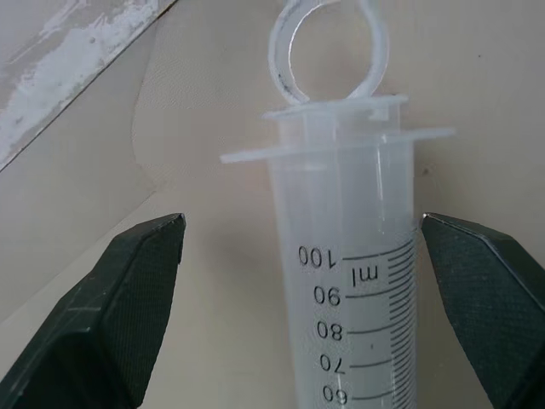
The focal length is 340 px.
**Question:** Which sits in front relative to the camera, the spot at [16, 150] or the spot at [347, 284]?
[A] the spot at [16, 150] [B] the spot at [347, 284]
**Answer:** [B]

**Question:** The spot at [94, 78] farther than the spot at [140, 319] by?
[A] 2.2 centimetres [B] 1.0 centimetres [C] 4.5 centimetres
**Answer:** [C]

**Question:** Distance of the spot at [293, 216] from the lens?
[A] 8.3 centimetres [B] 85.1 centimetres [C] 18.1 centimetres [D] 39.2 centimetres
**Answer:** [A]

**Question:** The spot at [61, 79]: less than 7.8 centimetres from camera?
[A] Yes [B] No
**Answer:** [B]

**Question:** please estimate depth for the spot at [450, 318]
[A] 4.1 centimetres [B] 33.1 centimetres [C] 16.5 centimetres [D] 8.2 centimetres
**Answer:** [D]

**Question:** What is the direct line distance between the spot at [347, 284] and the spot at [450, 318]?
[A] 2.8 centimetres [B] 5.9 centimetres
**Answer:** [A]

